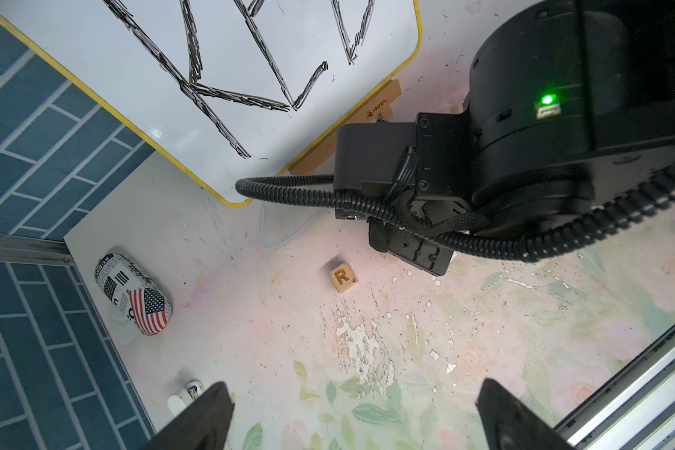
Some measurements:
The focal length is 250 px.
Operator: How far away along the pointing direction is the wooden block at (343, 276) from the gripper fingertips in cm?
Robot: 23 cm.
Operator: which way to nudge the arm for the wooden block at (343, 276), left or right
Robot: Left.
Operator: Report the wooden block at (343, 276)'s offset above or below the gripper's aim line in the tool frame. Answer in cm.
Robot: Down 11 cm.
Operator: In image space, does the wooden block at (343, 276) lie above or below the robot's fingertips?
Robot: Above.
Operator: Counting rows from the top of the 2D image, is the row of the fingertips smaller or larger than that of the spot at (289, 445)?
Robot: Smaller.
